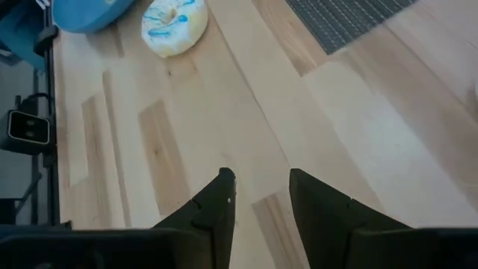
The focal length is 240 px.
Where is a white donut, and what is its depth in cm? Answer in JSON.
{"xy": [175, 18], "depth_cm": 26.0}
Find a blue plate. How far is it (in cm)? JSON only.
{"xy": [82, 16], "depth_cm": 39.0}
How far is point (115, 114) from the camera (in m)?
0.30
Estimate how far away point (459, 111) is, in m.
0.16
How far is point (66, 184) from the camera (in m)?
0.30
